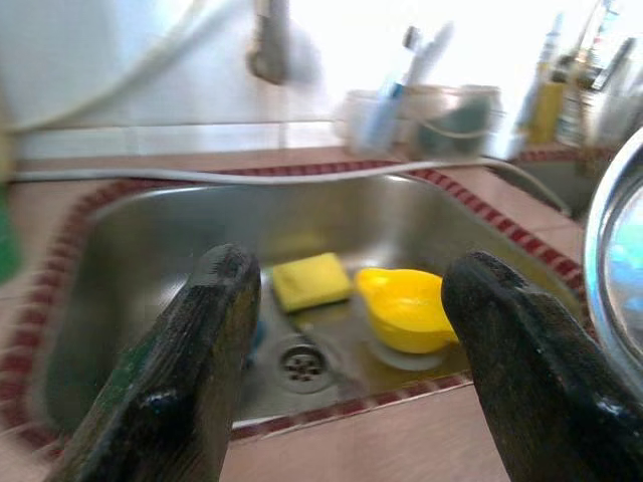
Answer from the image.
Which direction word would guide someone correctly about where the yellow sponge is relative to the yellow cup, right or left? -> left
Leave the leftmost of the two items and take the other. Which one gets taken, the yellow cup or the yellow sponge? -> the yellow cup
